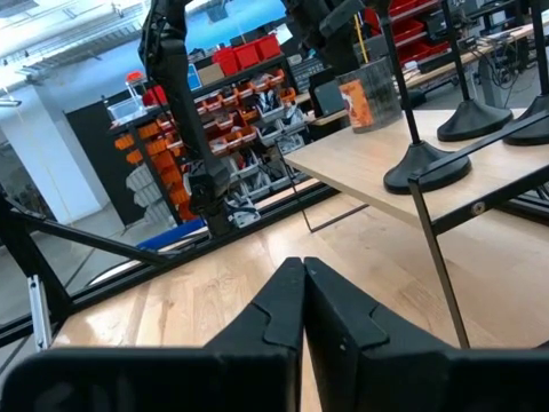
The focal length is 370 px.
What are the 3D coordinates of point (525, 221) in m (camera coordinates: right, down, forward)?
(0.308, 0.019, 0.458)

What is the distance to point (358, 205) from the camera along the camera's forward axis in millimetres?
698

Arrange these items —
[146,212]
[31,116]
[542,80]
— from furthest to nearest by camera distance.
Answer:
[31,116]
[146,212]
[542,80]

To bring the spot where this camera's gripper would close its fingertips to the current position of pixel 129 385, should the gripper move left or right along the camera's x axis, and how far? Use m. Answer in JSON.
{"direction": "left", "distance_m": 0.021}

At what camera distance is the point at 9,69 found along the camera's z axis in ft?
13.827

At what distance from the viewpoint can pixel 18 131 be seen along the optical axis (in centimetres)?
447.4

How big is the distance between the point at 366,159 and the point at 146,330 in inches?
16.43

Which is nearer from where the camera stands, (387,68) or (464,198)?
(464,198)

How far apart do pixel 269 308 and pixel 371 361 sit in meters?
0.023

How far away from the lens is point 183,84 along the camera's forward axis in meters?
0.671

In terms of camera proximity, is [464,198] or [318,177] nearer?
[464,198]

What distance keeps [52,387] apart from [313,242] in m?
0.600

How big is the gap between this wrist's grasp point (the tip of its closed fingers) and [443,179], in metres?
0.215

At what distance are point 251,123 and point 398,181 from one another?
213.6 centimetres

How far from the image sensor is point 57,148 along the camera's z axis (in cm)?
462.6

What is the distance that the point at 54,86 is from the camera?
446.8cm

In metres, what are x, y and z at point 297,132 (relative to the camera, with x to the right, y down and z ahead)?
(0.148, -0.472, 2.370)

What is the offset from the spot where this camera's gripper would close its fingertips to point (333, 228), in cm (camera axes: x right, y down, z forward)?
(9.6, 2.0, 54.2)

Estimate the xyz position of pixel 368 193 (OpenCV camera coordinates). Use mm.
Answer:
(84, -11, 332)

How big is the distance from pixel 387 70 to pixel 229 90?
194.2cm

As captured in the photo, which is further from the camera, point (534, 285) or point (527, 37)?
point (527, 37)

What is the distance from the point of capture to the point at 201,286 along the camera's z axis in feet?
2.080

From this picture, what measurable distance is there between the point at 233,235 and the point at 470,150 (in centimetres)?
57.9

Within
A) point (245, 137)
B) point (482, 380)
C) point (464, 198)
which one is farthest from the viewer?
point (245, 137)

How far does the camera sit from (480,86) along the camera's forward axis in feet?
9.426

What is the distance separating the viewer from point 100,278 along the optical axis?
82.6 cm

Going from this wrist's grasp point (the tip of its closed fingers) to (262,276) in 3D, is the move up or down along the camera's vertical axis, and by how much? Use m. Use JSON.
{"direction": "down", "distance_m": 0.093}
